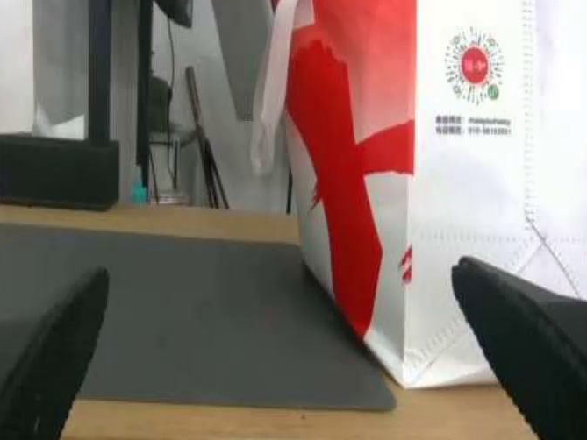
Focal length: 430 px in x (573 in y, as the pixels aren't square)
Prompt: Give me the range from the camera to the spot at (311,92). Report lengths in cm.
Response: 37.3

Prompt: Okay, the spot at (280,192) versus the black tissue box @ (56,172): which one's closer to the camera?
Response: black tissue box @ (56,172)

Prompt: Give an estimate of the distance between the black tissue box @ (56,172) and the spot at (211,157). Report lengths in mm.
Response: 2178

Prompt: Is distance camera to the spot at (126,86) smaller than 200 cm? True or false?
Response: true

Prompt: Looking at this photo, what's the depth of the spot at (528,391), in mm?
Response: 98

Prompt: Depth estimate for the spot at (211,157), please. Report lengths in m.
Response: 2.887

